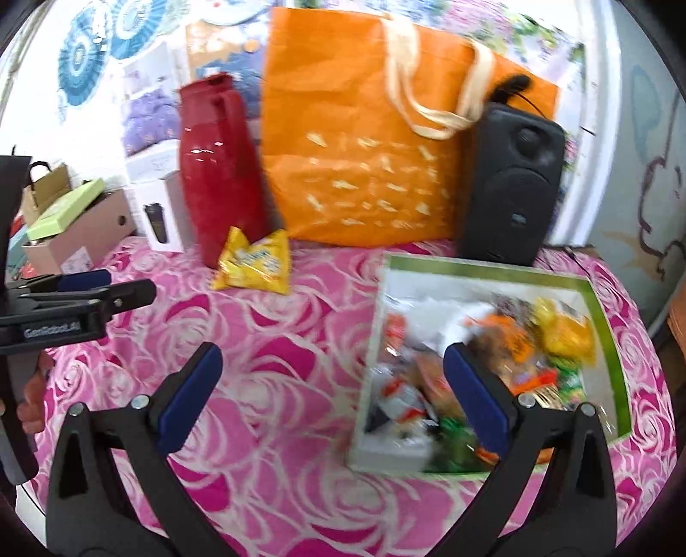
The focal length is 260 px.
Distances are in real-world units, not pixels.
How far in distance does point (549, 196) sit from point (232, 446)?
414mm

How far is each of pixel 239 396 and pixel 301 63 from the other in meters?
0.352

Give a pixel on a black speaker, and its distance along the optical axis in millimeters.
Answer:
(512, 184), 223 millimeters

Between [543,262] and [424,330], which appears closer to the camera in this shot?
[424,330]

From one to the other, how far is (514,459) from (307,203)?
1.088ft

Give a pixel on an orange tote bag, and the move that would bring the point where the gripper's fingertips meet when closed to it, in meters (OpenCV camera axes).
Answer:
(377, 142), offset (0.058, -0.197, 0.172)

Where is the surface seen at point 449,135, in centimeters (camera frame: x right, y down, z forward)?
(15.0, -17.0, 27.8)

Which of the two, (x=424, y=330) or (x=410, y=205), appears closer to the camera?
(x=424, y=330)

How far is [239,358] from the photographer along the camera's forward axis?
0.262 m

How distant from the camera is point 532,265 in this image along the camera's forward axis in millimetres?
271

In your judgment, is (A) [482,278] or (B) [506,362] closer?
(B) [506,362]

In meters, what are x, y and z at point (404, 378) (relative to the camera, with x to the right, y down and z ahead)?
(0.056, 0.082, 0.182)

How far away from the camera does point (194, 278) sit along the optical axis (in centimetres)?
36.5

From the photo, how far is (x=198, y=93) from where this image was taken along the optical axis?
25.9 centimetres

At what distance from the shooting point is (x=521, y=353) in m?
0.159

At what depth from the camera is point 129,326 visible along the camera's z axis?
0.290 metres

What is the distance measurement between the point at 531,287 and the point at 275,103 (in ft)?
1.199

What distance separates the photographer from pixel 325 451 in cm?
18.6

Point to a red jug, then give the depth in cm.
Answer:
[219, 172], 32.1 cm

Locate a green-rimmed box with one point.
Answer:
(600, 317)

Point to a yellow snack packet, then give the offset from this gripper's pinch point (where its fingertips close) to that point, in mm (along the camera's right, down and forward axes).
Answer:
[254, 267], offset (-97, -40, 193)

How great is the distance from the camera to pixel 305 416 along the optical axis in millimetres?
214
